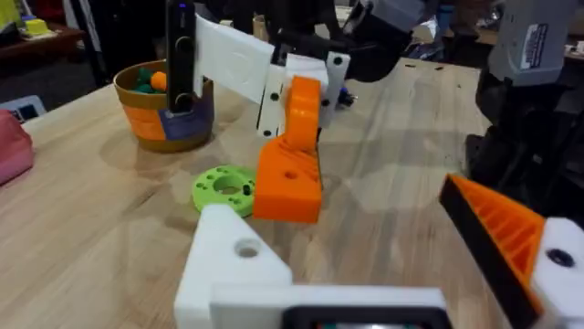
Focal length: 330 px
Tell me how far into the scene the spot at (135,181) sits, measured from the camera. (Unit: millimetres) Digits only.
449
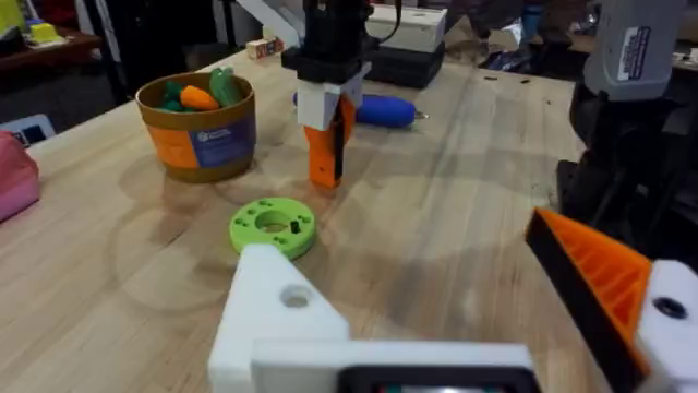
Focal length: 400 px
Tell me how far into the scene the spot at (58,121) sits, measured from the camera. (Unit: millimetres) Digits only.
2528
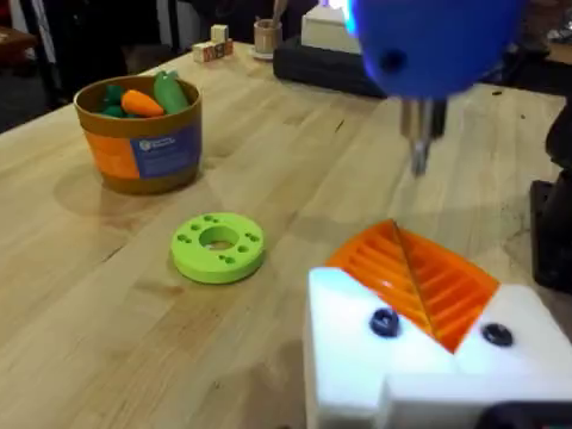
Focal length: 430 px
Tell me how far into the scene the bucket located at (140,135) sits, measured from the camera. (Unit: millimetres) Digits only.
452
